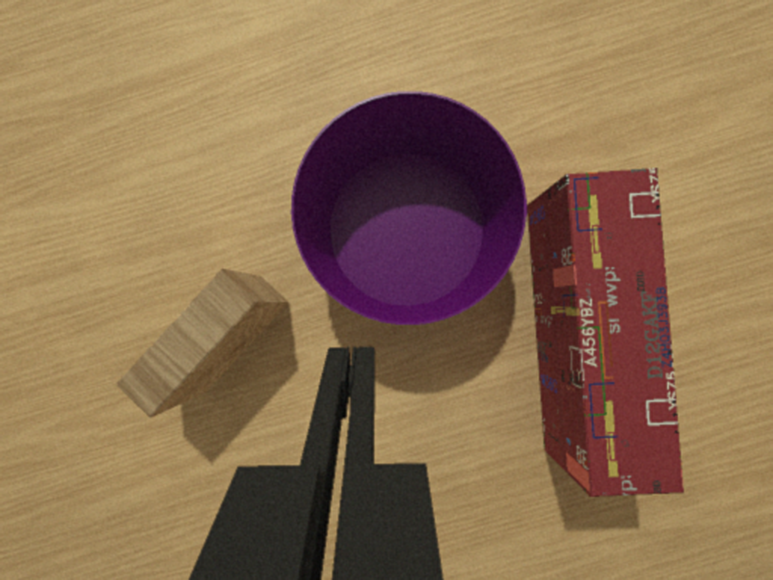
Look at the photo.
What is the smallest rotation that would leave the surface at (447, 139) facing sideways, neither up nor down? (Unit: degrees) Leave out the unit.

9

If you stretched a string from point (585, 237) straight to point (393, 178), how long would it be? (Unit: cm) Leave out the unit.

11.8

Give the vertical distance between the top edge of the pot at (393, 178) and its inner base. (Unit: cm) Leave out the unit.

6.0

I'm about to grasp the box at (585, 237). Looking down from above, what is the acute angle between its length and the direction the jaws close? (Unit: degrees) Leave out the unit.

87

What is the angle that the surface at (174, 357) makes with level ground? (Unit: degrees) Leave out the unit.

0

